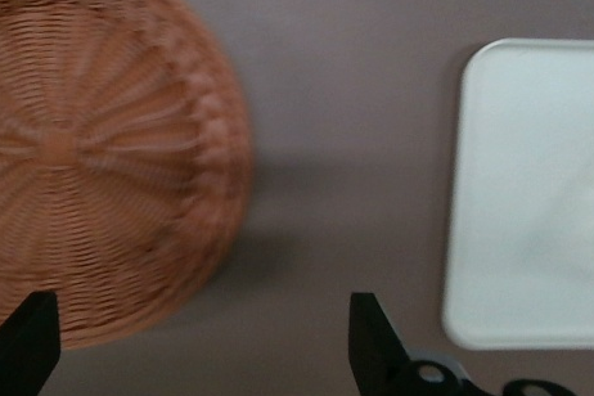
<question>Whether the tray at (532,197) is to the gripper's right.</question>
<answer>yes</answer>
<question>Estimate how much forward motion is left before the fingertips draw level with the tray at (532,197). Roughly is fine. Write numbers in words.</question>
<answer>two hundred fifty-five millimetres</answer>
